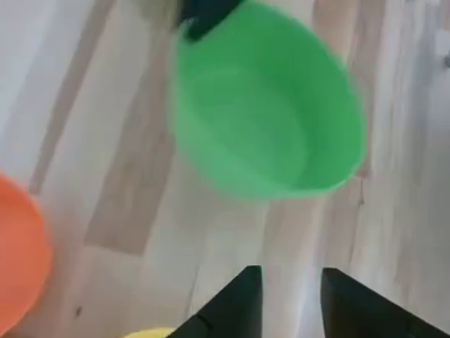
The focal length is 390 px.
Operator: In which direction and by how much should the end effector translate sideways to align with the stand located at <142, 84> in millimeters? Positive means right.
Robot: No stand in view
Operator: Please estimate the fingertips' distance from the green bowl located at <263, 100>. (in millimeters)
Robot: 200
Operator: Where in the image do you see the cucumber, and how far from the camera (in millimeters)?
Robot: Cucumber not found
